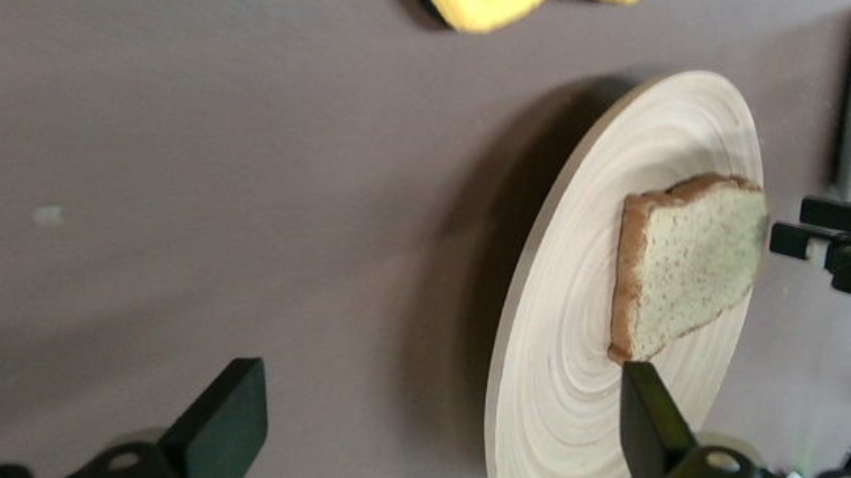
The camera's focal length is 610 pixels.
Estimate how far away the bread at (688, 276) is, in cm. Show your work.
Physical size ≈ 11.2 cm
Edge pixels: (682, 335), (699, 176)
Size in the image = √((699 − 682)² + (335 − 176)²) = 160 px
Distance from the camera = focal length × physical size ÷ size in the image = 610 × 11.2 ÷ 160 = 42.7 cm
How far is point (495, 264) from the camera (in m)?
0.319
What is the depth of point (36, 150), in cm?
16.7
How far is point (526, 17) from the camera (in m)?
0.299
